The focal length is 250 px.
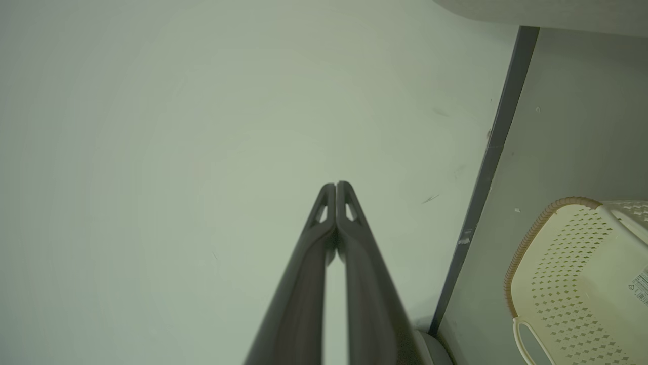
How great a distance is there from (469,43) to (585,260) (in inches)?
17.03

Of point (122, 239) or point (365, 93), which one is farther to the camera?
point (122, 239)

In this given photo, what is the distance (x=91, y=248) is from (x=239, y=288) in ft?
1.395

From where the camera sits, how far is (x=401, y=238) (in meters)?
0.774

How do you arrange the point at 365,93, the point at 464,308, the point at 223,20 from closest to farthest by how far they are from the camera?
1. the point at 223,20
2. the point at 365,93
3. the point at 464,308

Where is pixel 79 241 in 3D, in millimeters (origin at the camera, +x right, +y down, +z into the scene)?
(-637, 151, 635)

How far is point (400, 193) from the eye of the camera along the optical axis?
669mm

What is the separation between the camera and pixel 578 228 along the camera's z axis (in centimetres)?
36.2

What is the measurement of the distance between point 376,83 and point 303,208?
351mm

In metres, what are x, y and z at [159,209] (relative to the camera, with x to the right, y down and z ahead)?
(-0.404, 0.065, 0.614)

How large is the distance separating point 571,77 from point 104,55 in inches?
31.65

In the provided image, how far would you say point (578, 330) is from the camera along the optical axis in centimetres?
40.2

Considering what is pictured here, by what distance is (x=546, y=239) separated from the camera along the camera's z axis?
0.382 m

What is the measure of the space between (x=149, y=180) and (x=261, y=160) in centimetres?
25.9

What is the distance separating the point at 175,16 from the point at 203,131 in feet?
0.663

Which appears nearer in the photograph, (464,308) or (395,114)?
(395,114)

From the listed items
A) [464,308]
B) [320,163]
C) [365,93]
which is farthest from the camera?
[464,308]

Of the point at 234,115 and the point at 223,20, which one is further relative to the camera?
the point at 234,115

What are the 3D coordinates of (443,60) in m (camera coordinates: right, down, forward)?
(0.230, -0.236, 0.480)

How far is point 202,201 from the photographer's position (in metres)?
0.618

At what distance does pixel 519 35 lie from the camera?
46.1 cm

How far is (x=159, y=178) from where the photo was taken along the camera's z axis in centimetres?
56.4

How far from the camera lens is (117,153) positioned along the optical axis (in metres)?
0.517
